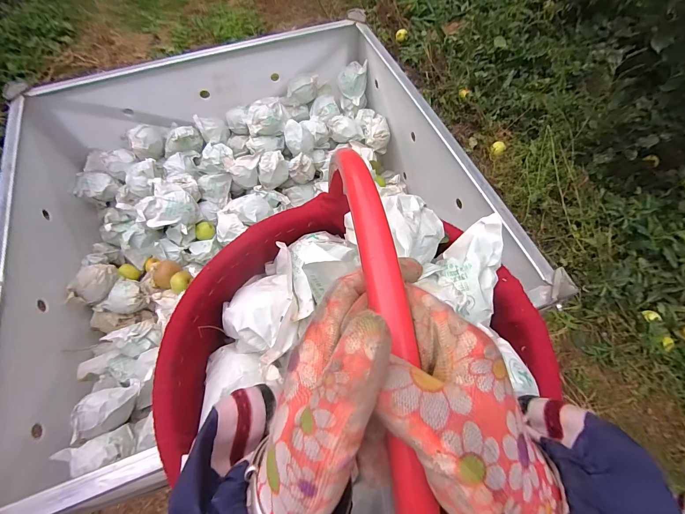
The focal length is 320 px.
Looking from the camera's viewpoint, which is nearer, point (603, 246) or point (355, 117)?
point (355, 117)

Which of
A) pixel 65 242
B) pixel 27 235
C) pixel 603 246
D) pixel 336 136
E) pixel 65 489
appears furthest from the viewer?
pixel 603 246

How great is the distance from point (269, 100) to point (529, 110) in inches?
61.44

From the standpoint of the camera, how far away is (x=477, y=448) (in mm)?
111

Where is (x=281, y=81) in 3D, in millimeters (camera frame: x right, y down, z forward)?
(-211, -607, 1122)

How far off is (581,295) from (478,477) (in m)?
1.528

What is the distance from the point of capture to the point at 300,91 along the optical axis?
3.570 feet

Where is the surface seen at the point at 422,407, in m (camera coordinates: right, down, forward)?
(0.029, 0.054, 0.116)

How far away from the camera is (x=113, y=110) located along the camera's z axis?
994mm

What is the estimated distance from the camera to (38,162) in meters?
0.860

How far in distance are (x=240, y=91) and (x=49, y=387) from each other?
0.964 m

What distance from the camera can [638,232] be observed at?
142.8 cm

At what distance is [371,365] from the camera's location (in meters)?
0.114

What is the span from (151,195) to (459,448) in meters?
1.004

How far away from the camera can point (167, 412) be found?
31.2 cm

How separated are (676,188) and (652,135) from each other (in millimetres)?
442

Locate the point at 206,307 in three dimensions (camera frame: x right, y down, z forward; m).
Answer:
(-0.155, 0.057, 0.370)

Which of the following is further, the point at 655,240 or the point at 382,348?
the point at 655,240

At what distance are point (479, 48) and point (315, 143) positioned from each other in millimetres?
1895

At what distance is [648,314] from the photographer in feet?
4.408

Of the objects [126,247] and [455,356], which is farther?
[126,247]

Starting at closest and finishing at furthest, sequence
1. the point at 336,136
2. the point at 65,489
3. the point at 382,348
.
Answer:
the point at 382,348 → the point at 65,489 → the point at 336,136

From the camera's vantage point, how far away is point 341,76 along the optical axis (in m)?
1.127
